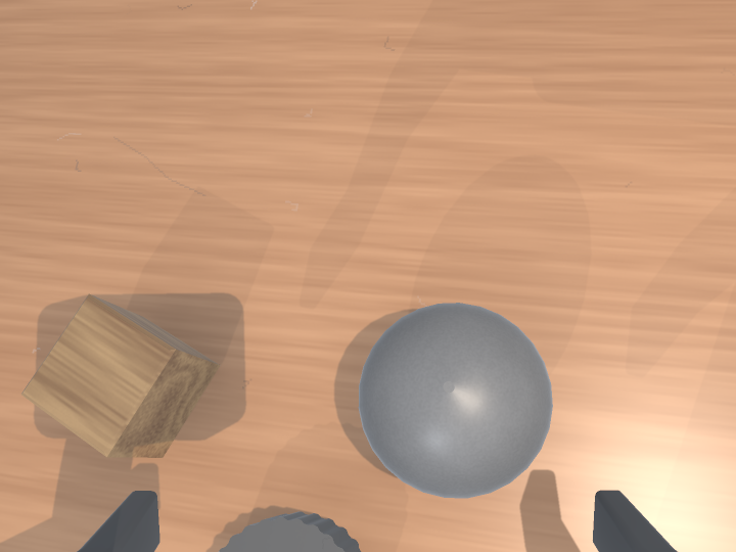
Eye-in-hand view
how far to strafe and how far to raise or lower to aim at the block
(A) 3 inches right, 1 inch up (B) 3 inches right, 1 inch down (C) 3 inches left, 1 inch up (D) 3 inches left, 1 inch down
C
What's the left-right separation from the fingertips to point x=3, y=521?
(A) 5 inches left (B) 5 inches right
A
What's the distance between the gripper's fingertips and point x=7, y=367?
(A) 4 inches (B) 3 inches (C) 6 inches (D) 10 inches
C
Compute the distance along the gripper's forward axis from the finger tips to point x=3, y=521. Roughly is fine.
2 inches.
